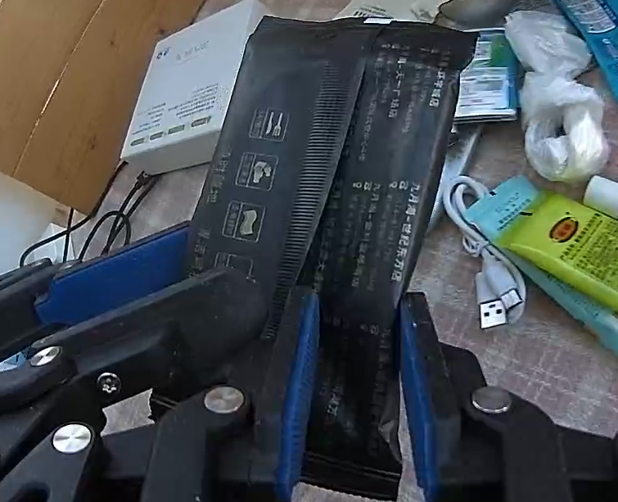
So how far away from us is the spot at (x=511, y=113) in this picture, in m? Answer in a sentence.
The spot at (x=511, y=113) is at a depth of 0.22 meters.
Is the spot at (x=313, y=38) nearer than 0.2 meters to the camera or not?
yes
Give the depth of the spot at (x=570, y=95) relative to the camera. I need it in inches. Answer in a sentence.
In camera coordinates, the spot at (x=570, y=95) has a depth of 8 inches.
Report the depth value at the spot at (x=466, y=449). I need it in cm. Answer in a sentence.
The depth of the spot at (x=466, y=449) is 7 centimeters.
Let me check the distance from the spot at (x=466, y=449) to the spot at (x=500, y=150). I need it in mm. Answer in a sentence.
Measured point to point, the spot at (x=466, y=449) and the spot at (x=500, y=150) are 199 millimeters apart.
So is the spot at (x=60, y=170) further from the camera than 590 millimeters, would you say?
no
